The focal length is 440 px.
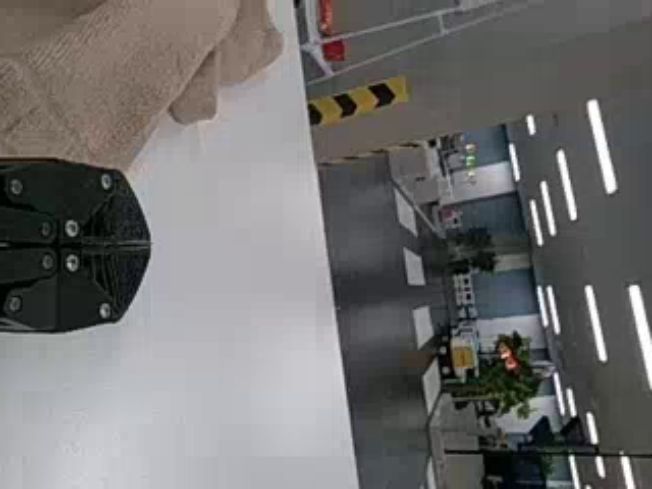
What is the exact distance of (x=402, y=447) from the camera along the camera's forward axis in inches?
176.28

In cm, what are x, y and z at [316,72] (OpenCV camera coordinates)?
(-5.1, -89.0, 227.8)

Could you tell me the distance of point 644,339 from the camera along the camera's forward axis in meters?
5.53

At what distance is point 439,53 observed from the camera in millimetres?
2120

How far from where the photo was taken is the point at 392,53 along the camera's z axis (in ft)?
7.15

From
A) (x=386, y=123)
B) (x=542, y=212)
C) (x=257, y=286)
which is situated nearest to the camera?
(x=257, y=286)

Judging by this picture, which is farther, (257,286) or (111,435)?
(257,286)

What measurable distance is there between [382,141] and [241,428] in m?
2.62

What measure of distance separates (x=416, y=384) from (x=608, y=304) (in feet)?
10.83

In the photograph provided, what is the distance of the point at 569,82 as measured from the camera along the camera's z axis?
7.607ft

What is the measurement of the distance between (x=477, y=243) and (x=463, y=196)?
1309 millimetres

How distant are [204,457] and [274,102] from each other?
1.195 feet

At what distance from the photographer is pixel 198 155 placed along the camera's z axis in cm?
32.9

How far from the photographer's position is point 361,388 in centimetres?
350.0

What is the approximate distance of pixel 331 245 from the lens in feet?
11.08

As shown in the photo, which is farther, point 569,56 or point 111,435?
point 569,56

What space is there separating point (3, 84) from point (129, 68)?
2.64 inches

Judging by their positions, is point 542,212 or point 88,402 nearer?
point 88,402

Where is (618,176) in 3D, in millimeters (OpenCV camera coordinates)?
(3554, -834, 5590)

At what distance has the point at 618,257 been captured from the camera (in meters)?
6.08

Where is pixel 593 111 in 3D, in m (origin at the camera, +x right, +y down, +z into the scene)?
(3.458, -1.732, 5.912)

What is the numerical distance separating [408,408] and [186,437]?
524.0cm

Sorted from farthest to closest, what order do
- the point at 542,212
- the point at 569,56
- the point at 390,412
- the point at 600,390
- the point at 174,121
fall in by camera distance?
the point at 542,212, the point at 600,390, the point at 390,412, the point at 569,56, the point at 174,121
